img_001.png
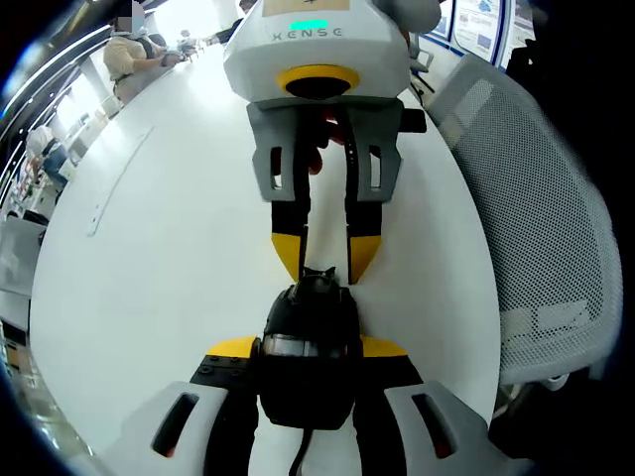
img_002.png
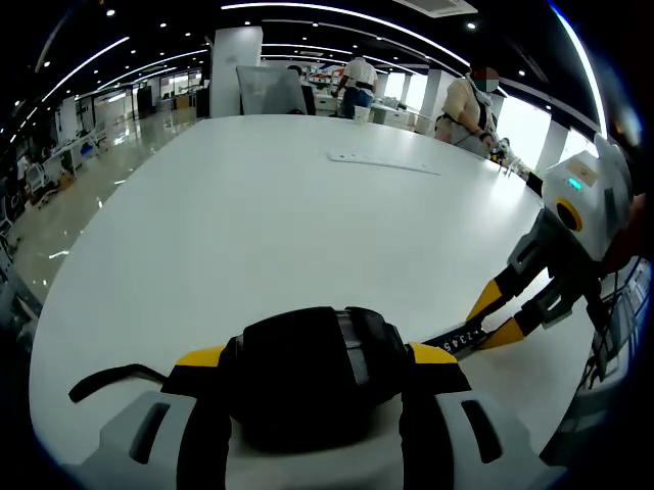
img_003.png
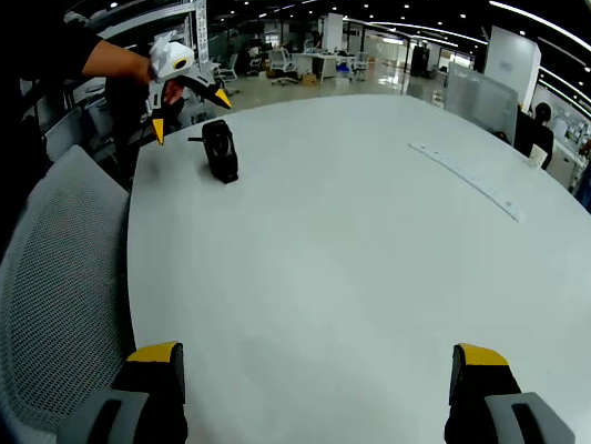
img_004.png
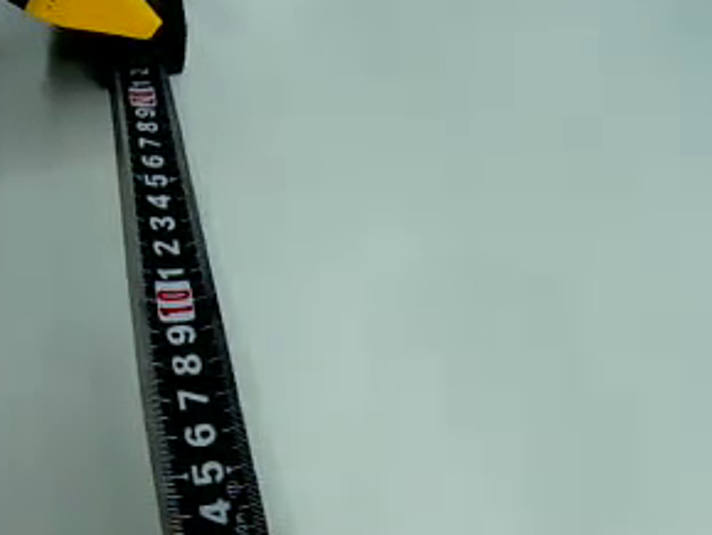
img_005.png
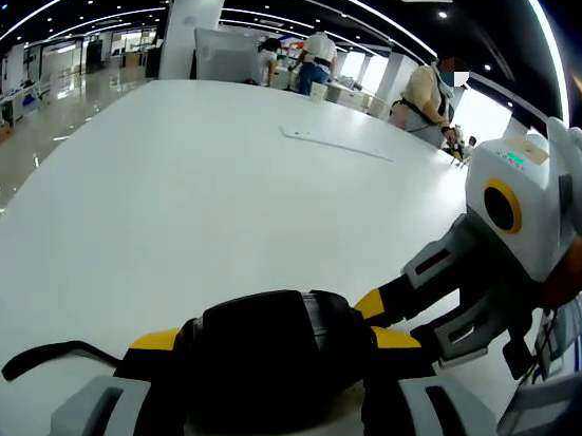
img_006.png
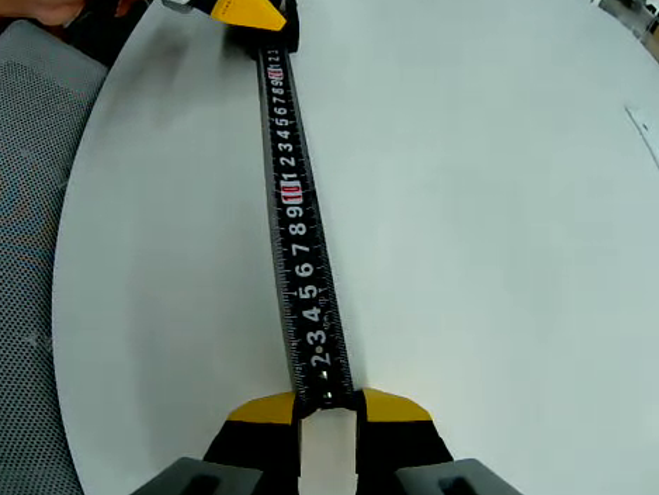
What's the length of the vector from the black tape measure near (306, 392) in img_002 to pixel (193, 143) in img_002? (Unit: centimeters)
65 cm.
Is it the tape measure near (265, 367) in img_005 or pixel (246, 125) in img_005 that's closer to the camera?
The tape measure near (265, 367) in img_005.
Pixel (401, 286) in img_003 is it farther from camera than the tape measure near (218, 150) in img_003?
No.
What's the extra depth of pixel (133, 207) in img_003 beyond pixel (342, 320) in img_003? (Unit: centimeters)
14 cm.
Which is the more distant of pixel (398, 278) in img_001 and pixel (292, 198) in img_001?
Pixel (398, 278) in img_001.
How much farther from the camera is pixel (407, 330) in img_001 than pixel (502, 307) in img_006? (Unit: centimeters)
2 cm.
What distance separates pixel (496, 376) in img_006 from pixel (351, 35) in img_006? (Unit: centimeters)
25 cm.
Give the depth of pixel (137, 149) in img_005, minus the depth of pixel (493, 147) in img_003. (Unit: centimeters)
-21 cm.
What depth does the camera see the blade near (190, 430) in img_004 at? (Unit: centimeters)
11 cm.
